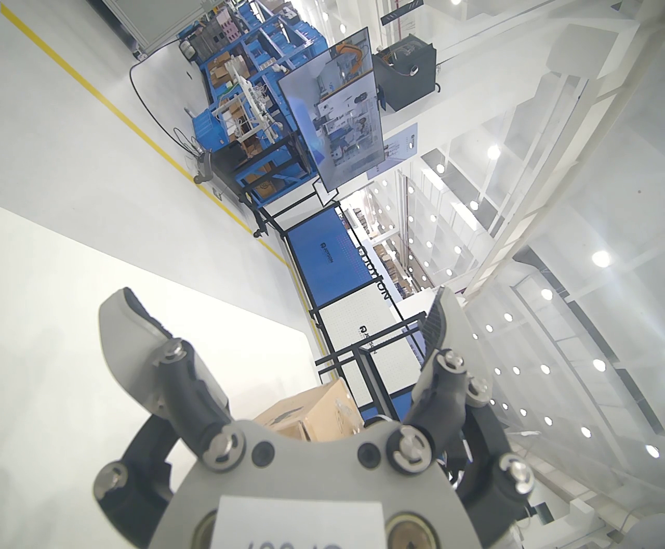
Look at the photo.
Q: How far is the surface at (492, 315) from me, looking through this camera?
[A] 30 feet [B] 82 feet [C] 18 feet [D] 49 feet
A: C
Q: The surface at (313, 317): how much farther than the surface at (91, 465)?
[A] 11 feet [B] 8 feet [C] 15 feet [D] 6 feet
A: A
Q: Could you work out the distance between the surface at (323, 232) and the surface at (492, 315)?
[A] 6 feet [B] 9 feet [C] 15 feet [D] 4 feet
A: C
